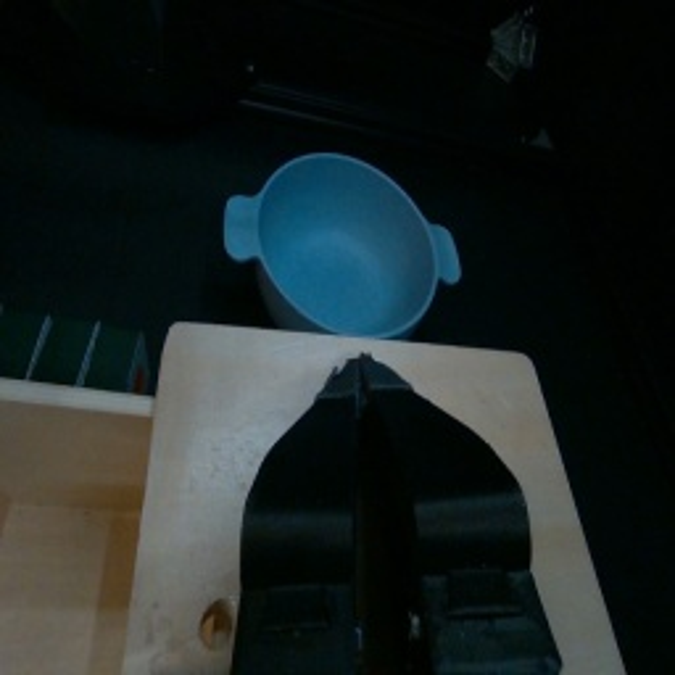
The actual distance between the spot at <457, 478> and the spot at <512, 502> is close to 10mm.
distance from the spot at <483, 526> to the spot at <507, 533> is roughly 4mm
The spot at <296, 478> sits 80mm from the camera.
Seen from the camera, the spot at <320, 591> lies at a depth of 71mm.
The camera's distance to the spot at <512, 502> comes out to 73mm.
